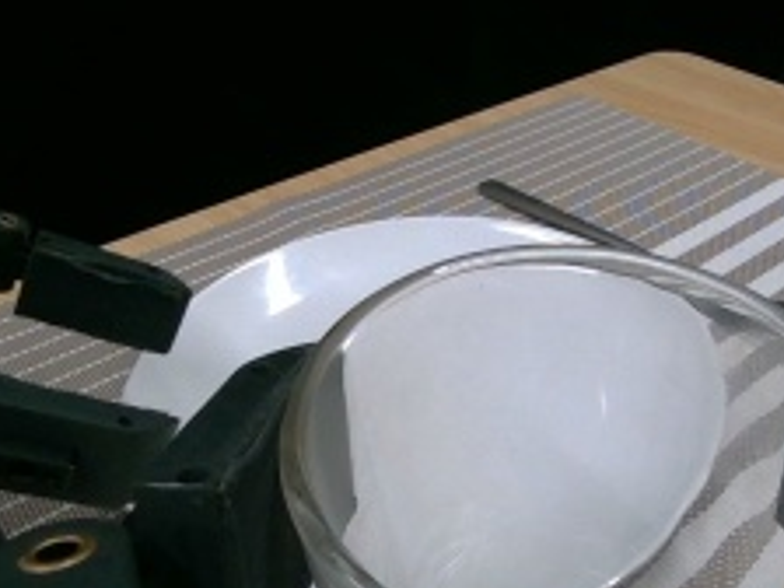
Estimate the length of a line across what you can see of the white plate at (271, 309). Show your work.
Real size: about 15.7 cm
Opposite edges: (127, 381), (483, 218)
Size in pixels = sqrt((483 - 127)^2 + (381 - 218)^2) = 392 px
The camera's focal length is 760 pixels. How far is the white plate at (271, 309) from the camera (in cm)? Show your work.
Distance = focal length * real size / size in pixels = 760 * 15.7 / 392 = 30.4 cm
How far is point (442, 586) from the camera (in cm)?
13.7
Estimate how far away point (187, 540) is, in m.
0.068
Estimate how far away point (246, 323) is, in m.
0.293
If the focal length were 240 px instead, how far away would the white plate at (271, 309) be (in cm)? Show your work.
Distance = focal length * real size / size in pixels = 240 * 15.7 / 392 = 9.6 cm
